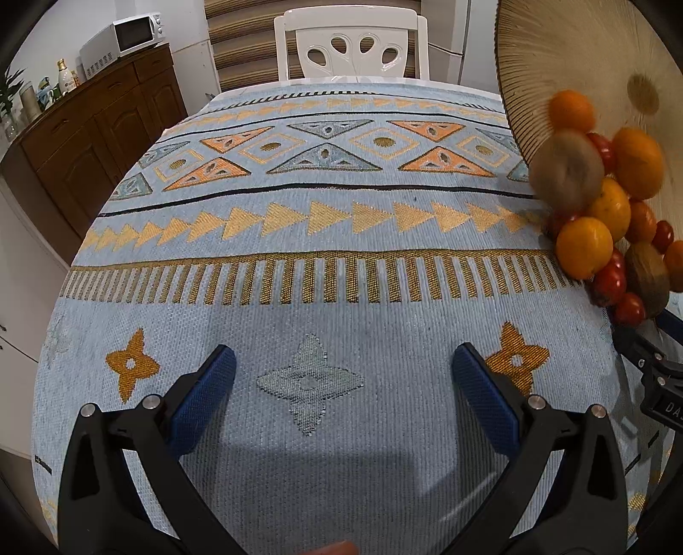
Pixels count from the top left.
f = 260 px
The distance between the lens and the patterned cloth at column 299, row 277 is 13 centimetres.
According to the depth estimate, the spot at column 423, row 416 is 9 centimetres from the camera.
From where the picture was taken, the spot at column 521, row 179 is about 19 centimetres away.
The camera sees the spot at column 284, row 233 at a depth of 15 centimetres.
